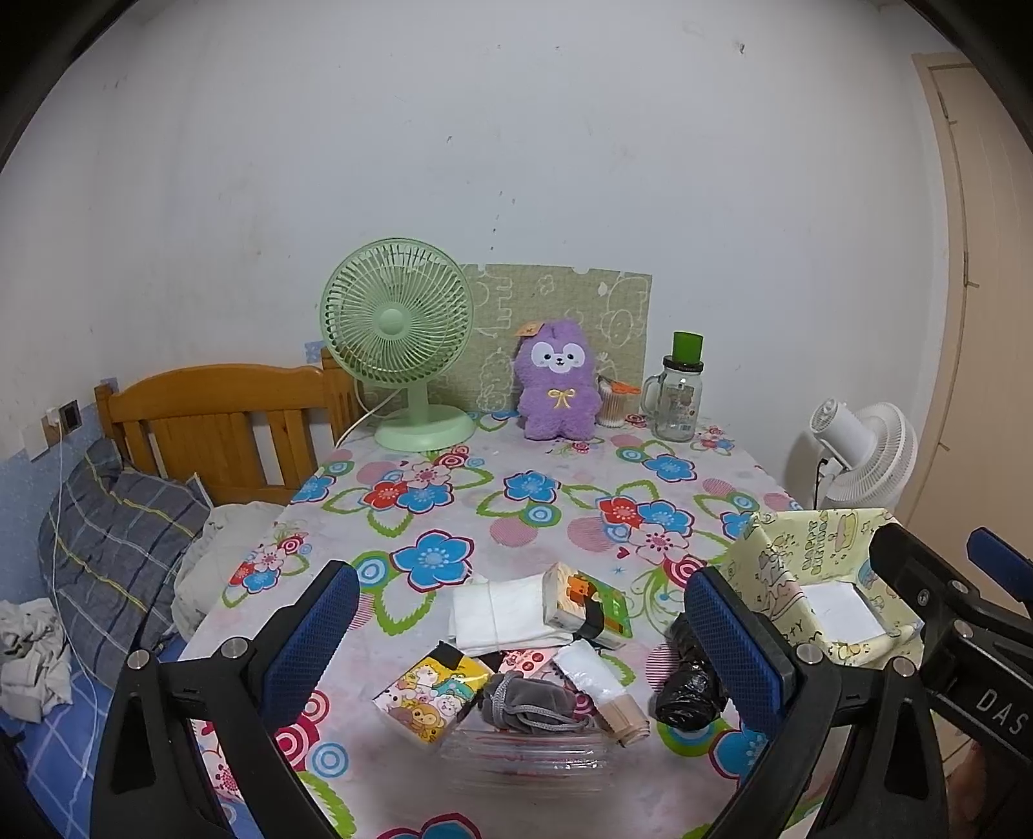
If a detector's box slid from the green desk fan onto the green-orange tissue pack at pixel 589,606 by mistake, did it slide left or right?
Right
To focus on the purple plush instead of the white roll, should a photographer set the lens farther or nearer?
Farther
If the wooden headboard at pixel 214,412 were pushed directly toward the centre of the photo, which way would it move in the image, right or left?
Right
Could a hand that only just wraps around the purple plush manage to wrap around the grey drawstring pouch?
Yes
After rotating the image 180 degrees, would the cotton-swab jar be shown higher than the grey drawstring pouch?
No
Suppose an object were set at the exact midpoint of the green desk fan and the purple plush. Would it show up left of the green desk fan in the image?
No
